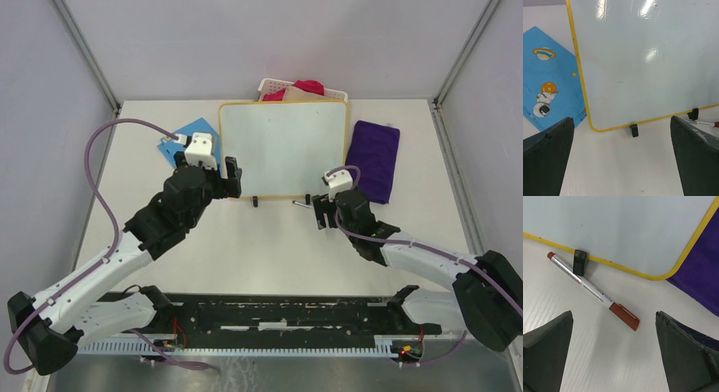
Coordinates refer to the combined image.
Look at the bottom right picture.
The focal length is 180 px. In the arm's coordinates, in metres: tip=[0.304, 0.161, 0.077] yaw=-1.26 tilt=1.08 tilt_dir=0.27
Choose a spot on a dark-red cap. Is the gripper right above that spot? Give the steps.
Dark-red cap: pixel (624, 316)
Spot straight below the gripper: (609, 318)
Error right in the image ~ 0.018 m
Error up in the image ~ 0.003 m
Image right, in the arm's axes = (cos(yaw), sin(yaw)) = (cos(-1.26), sin(-1.26)) = (0.306, -0.952)
Image up, in the arm's axes = (-sin(yaw), cos(yaw)) = (0.952, 0.306)
Move = error right * image right + error up * image up = 0.018 * (0.306, -0.952) + 0.003 * (0.952, 0.306) = (0.008, -0.016) m
Target = tip + move = (0.304, 0.161) + (0.008, -0.016) = (0.312, 0.145) m
Distance to move = sqrt(0.008**2 + (-0.016)**2) = 0.018 m
Lined up (within 0.02 m)? 0.018 < 0.02, so yes
